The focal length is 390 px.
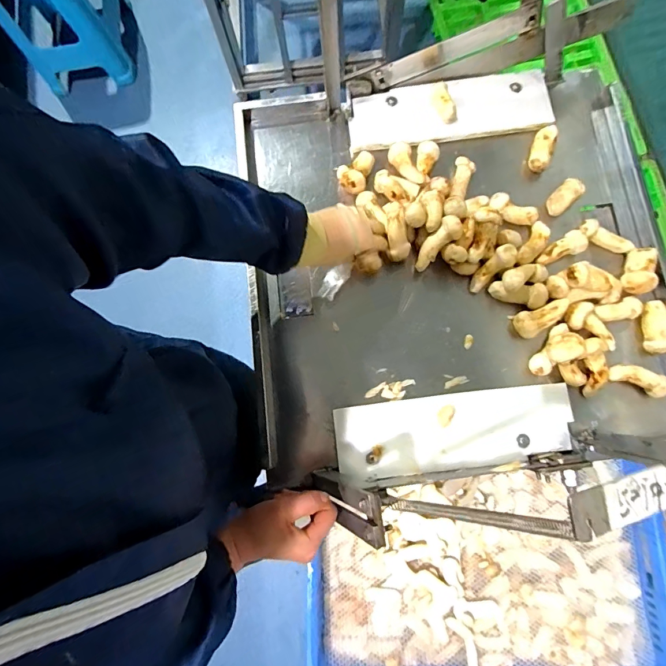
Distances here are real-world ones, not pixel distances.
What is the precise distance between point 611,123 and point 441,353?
0.447m

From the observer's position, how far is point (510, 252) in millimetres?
533

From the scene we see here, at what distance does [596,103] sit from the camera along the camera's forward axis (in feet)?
2.019

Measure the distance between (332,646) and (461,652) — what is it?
0.733 feet

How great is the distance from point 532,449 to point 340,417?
25.8 cm

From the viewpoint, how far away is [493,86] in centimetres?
61.3

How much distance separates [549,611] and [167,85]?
7.310 ft

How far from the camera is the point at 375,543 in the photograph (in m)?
0.357

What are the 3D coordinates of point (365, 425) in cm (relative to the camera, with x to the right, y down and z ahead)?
(4.4, 12.6, 52.8)

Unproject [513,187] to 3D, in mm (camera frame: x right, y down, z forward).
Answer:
(285, -229, 608)

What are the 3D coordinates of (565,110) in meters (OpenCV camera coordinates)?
(0.377, -0.361, 0.625)

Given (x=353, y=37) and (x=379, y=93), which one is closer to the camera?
(x=379, y=93)

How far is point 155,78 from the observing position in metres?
1.784

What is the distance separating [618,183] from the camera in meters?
0.582

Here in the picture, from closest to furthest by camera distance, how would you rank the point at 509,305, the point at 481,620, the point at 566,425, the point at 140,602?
the point at 140,602 → the point at 566,425 → the point at 509,305 → the point at 481,620

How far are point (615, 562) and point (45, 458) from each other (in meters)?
0.896

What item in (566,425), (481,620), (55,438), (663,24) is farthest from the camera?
(663,24)

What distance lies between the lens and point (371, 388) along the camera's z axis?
1.809 ft

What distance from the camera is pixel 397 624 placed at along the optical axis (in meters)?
0.681

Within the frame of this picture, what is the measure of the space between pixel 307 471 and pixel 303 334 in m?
0.193

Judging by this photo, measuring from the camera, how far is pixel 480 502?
716 millimetres

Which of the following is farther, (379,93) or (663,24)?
(663,24)

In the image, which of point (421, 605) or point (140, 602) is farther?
point (421, 605)
